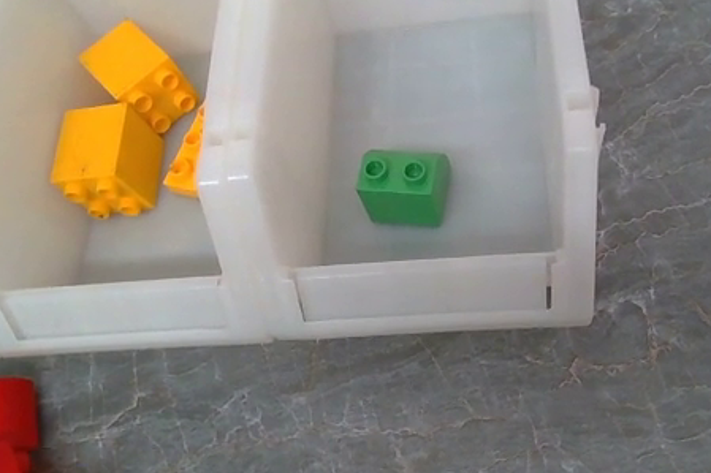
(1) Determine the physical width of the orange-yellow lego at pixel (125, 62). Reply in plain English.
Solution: About 31 mm across.
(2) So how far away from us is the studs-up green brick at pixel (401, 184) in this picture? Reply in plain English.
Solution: It's about 248 mm away.
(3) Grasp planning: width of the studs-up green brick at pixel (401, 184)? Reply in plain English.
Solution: I'd say 37 mm.
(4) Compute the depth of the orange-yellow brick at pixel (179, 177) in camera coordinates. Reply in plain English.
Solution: It's roughly 285 mm from the lens.
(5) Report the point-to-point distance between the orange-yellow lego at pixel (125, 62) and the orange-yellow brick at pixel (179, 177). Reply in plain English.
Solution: approx 62 mm
